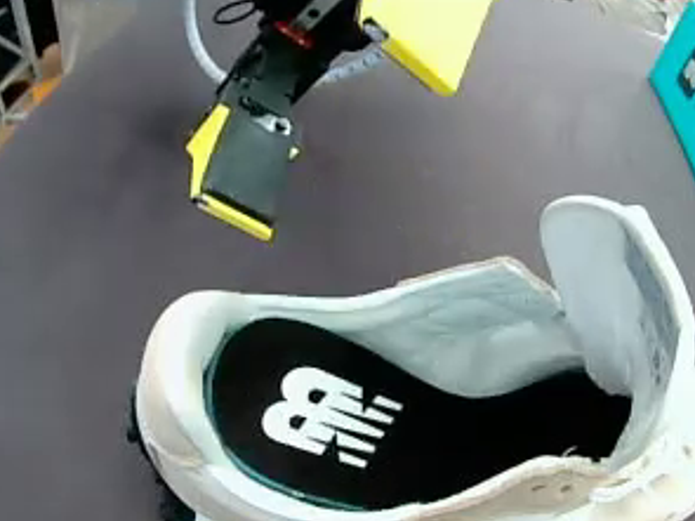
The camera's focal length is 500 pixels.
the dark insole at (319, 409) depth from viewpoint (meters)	0.16
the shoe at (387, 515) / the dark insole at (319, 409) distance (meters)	0.05
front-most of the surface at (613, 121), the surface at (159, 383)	surface at (159, 383)
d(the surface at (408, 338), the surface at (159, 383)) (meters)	0.09
